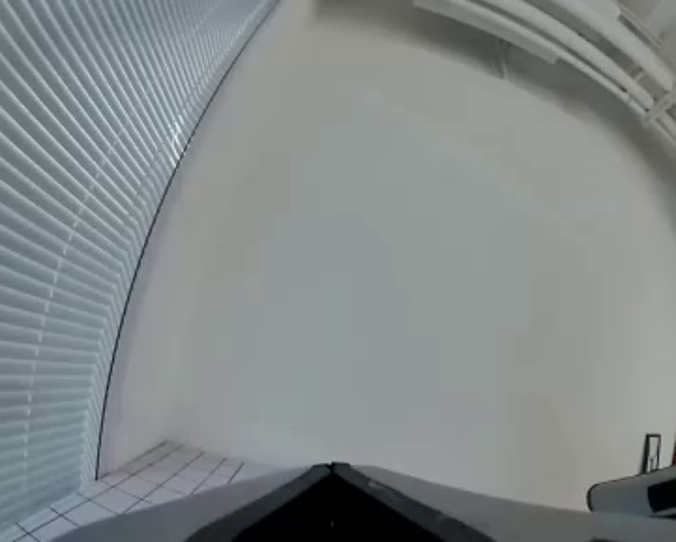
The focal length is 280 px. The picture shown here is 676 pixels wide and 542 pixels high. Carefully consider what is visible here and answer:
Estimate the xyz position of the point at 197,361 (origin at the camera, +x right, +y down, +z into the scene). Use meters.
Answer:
(-0.396, 0.242, 0.708)

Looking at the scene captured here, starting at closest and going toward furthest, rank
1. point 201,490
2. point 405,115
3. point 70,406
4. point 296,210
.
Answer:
1. point 70,406
2. point 201,490
3. point 296,210
4. point 405,115

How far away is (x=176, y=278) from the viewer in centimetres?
64.1

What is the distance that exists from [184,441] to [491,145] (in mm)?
1479

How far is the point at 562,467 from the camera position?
0.717m

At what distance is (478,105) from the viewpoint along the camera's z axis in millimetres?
1115

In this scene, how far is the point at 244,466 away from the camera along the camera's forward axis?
0.603m

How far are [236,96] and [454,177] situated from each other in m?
0.741

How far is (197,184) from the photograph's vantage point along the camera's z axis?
26.42 inches

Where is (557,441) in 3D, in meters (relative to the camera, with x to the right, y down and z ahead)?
(0.799, 0.562, 0.748)

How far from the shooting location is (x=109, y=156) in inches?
15.42

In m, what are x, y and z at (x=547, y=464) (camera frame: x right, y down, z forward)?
(0.757, 0.632, 0.716)

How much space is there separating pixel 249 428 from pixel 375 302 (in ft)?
1.670

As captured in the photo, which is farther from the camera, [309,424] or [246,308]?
[246,308]

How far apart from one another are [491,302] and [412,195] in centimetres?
43.3

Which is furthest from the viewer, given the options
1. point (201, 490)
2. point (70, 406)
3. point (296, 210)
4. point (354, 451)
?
point (296, 210)

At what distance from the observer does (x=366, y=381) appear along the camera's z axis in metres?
0.750

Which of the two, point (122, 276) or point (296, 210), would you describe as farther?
point (296, 210)

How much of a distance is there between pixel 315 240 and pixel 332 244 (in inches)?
2.04

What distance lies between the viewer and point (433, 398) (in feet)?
2.474

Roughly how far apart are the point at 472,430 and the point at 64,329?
1.027m

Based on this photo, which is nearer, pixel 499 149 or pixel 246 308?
pixel 246 308

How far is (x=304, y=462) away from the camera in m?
0.650
